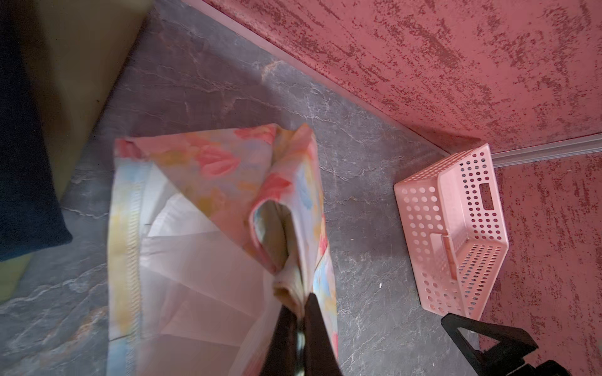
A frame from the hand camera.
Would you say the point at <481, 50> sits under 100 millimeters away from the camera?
No
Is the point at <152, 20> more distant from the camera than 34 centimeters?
No
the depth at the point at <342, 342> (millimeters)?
~285 millimeters
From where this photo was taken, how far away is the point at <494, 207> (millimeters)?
~535 millimeters
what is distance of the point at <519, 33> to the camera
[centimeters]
~25.0 centimeters
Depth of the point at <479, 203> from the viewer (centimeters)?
~55.5 centimeters
